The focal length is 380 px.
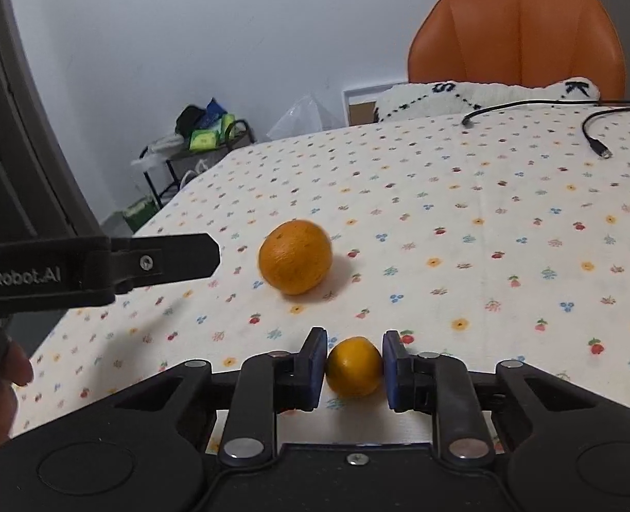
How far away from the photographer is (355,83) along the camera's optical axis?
157.6 centimetres

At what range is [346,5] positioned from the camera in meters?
1.365

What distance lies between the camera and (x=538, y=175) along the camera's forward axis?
25.5cm

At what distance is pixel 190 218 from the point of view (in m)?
0.368

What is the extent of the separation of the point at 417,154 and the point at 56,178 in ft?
9.354

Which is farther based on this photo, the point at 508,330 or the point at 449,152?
the point at 449,152

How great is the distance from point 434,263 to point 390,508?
181mm

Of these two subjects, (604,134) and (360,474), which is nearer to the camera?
(360,474)

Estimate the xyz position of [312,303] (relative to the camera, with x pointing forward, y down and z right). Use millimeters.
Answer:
(218, 27, -2)

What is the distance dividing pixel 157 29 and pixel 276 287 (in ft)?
6.676

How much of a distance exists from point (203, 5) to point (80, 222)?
184.3cm

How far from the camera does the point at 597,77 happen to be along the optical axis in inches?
20.13

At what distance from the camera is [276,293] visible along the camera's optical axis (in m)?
0.233

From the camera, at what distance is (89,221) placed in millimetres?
2496

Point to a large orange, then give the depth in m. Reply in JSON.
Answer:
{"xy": [295, 256], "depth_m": 0.208}

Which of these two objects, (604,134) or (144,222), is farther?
(144,222)

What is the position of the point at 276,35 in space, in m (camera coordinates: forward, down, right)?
(1.535, -0.988, -0.199)

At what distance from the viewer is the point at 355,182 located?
32.6cm
